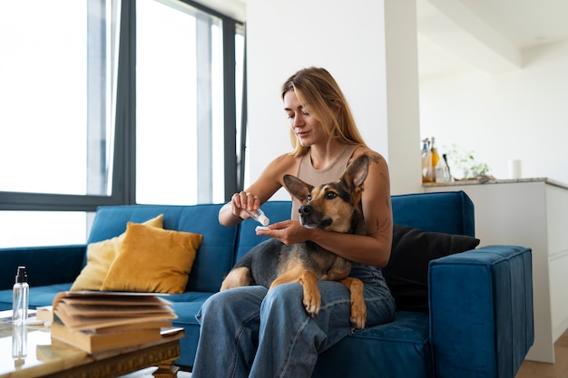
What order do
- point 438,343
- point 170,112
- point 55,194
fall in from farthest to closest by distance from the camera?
point 170,112 → point 55,194 → point 438,343

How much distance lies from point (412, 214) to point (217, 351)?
105 centimetres

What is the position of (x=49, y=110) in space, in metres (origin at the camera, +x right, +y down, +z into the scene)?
(-1.59, -0.54, 3.62)

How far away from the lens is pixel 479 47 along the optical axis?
5.06 metres

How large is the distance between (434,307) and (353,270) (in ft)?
0.89

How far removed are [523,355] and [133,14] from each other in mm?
3623

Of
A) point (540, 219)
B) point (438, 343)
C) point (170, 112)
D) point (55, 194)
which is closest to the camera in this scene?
point (438, 343)

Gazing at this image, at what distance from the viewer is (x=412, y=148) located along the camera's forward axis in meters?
3.19

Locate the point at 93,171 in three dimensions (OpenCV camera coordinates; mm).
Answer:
(-1390, -125, 3889)

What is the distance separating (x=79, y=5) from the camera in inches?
150

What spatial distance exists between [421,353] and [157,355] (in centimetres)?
71

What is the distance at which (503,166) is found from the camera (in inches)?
236

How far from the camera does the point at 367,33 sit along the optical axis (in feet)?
9.80

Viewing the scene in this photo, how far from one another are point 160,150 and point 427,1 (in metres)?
2.36

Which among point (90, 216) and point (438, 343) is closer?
point (438, 343)

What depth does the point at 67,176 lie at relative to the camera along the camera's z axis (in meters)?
3.71

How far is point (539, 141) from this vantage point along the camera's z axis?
576 cm

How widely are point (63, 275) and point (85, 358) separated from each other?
6.68 ft

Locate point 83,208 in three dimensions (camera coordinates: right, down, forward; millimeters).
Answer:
(-1421, 135, 3795)

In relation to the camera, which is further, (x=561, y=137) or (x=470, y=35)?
(x=561, y=137)

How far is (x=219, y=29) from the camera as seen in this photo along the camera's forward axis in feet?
16.1

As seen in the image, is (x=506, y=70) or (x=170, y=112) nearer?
(x=170, y=112)

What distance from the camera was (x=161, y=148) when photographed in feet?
14.5
